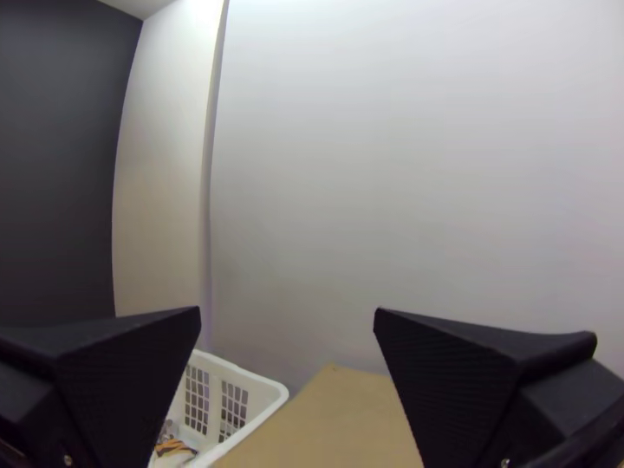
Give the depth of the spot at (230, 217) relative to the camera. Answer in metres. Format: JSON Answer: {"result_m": 0.807}
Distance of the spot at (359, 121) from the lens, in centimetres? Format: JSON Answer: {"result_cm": 65.5}
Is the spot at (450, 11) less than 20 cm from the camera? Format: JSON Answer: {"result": false}
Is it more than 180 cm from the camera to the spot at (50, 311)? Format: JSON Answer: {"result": false}
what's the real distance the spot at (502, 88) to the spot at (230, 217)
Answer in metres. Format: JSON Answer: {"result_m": 0.771}
